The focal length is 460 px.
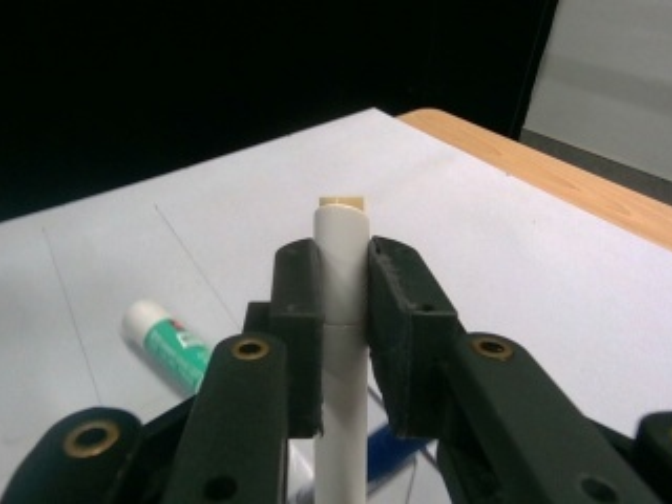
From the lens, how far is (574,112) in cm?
169.3

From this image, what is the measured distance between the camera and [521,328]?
298mm

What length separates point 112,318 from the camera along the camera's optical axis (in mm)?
300

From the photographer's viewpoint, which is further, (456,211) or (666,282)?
(456,211)

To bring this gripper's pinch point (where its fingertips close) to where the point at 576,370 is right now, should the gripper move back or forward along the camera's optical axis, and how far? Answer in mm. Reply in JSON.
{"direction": "forward", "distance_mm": 161}

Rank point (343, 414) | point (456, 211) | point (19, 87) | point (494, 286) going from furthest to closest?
point (19, 87), point (456, 211), point (494, 286), point (343, 414)

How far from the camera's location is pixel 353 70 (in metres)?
0.922

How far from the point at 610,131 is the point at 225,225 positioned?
1.661m

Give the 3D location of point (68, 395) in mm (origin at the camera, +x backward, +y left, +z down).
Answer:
(-254, 156, 84)

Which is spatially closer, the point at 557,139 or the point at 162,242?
the point at 162,242

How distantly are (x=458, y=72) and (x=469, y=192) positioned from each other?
2.708ft

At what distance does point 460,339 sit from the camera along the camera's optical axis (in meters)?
0.075

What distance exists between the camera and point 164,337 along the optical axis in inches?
10.16

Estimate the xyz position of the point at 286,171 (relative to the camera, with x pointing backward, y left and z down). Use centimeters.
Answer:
(-45.4, 5.0, -8.1)

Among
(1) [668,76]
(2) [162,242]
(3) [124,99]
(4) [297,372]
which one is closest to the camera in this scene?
(4) [297,372]

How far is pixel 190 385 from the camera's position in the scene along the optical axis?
24.2 centimetres

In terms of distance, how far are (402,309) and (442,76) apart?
115.2cm

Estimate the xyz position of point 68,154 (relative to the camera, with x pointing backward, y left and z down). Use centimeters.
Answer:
(-62.8, 38.6, -14.1)

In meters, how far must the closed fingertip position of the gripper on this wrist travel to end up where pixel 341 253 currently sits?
0.016

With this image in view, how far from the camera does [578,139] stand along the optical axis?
67.41 inches

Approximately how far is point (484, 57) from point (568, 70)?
71.3 centimetres

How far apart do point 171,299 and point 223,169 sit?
184 millimetres

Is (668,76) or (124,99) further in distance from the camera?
(668,76)

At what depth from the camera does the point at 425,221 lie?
1.270 ft

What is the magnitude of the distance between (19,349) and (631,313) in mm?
395

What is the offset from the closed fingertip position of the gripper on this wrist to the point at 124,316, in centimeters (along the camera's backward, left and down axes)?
(-16.4, 13.3, 3.4)

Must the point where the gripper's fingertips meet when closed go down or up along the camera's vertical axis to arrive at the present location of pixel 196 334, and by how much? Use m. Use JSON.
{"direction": "down", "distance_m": 0.048}
